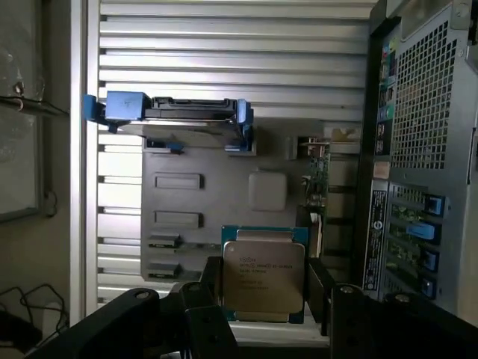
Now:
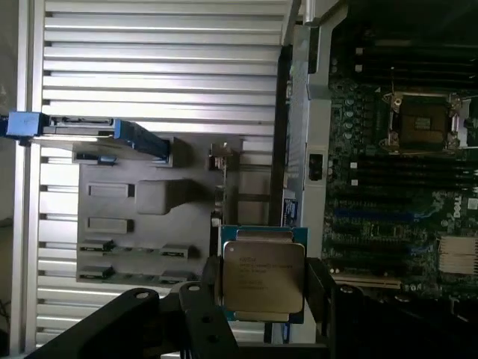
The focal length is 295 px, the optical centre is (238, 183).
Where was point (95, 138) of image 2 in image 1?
[206, 123]
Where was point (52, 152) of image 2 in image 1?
[113, 139]
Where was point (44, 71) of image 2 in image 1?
[100, 49]
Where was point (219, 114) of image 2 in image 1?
[298, 97]
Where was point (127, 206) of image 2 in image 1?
[197, 199]
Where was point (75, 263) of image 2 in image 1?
[138, 260]
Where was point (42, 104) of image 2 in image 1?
[99, 86]
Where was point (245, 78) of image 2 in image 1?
[327, 56]
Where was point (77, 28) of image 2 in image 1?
[136, 0]
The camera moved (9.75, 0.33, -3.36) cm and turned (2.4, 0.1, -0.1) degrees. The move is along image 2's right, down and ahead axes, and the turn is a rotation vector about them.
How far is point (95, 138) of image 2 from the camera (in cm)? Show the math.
Same point in image 1: (206, 123)
Lens distortion: small
Without the rotation = (206, 123) rotated by (-2.4, -0.1, 0.1) degrees = (206, 136)
Parallax in x = 206 - 95 = 111 px
Pixels from centre = 206 - 238 = -32 px
Depth = (focal length * move right - pixels from centre * move ahead) / parallax = (295 * 9.75 - (-32) * (-3.36)) / 111 = (2876.25 - 107.52) / 111 = 2768.73 / 111 = 24.9 cm
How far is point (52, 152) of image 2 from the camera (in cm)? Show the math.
Same point in image 1: (113, 139)
Lens distortion: small
Without the rotation = (113, 139) rotated by (-2.4, -0.1, 0.1) degrees = (113, 151)
Parallax in x = 113 - 52 = 61 px
Pixels from centre = 113 - 238 = -125 px
Depth = (focal length * move right - pixels from centre * move ahead) / parallax = (295 * 9.75 - (-125) * (-3.36)) / 61 = (2876.25 - 420) / 61 = 2456.25 / 61 = 40.3 cm
